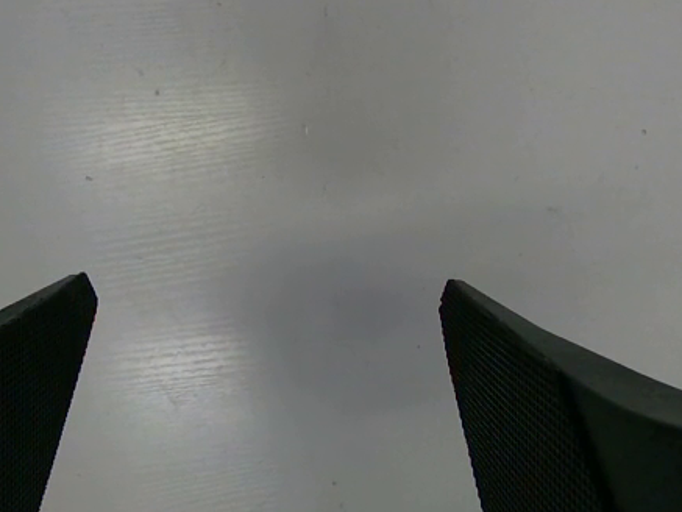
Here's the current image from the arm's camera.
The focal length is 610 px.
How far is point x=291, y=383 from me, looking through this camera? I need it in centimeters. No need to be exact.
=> Somewhere near 38 centimeters.
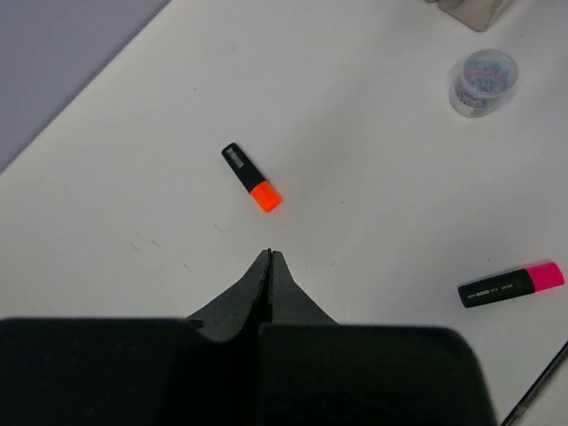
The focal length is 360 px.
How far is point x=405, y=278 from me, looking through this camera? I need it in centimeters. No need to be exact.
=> Somewhere near 41 centimeters.
